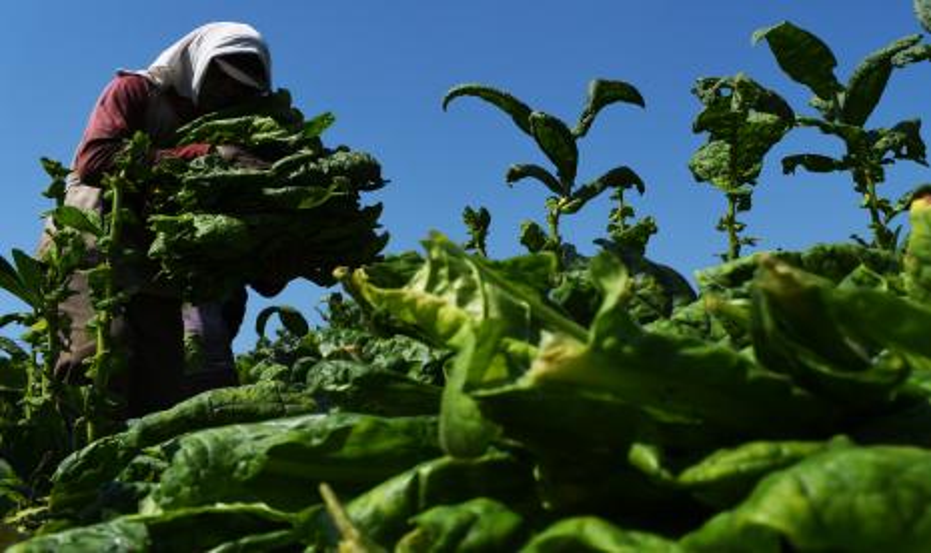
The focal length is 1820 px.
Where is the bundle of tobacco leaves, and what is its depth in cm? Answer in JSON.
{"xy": [263, 203], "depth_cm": 468.2}
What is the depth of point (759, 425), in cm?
240.4
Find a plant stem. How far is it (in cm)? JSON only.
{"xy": [107, 307], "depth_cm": 418.1}
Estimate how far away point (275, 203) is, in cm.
466.5
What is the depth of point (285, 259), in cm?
477.2
